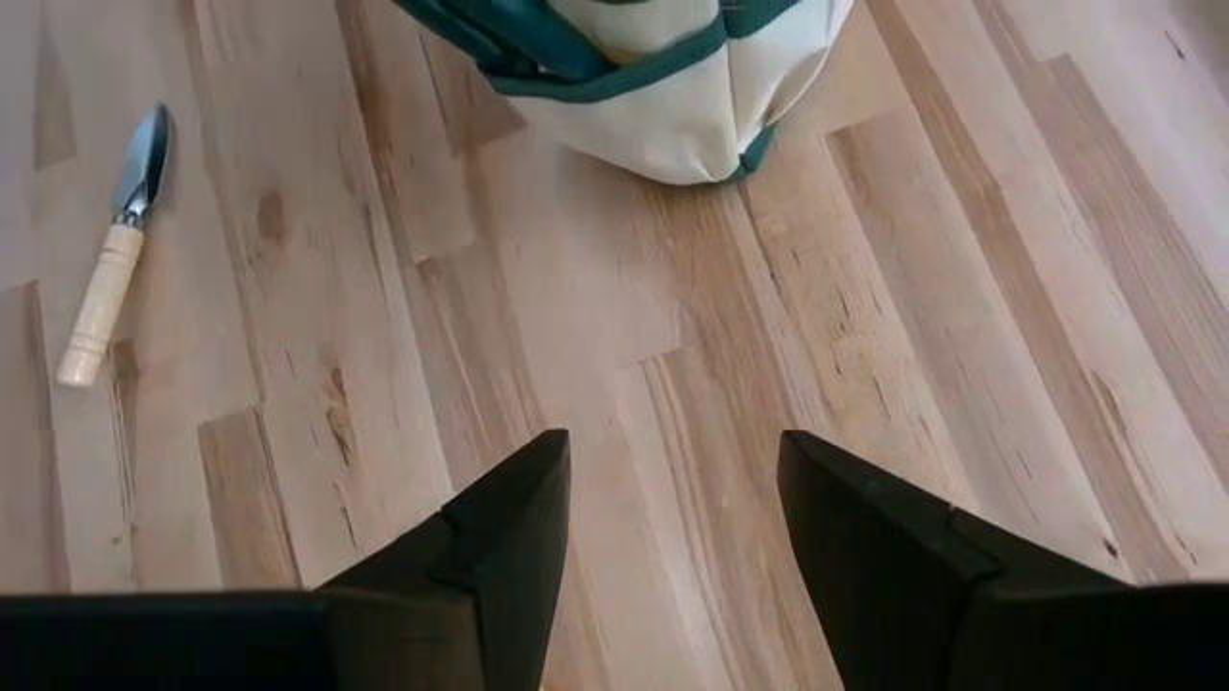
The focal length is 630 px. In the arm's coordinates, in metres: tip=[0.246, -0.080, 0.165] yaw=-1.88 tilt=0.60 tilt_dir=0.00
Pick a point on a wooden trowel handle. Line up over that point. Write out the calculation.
Wooden trowel handle: at (125, 238)
Going straight down, the gripper lands at: (733, 471)
Error right in the picture ≈ -0.333 m
Error up in the picture ≈ 0.128 m
Picture right, in the arm's axes = (cos(yaw), sin(yaw)) = (cos(-1.88), sin(-1.88)) = (-0.304, -0.953)
Picture up, in the arm's axes = (-sin(yaw), cos(yaw)) = (0.953, -0.304)
Move = error right × picture right + error up × picture up = -0.333 × (-0.304, -0.953) + 0.128 × (0.953, -0.304) = (0.223, 0.278) m
Goal = tip + move = (0.246, -0.080) + (0.223, 0.278) = (0.469, 0.198) m
Distance to move = √(0.223² + 0.278²) = 0.356 m
Lined up to begin with (within 0.02 m)? 0.356 ≥ 0.02, so no
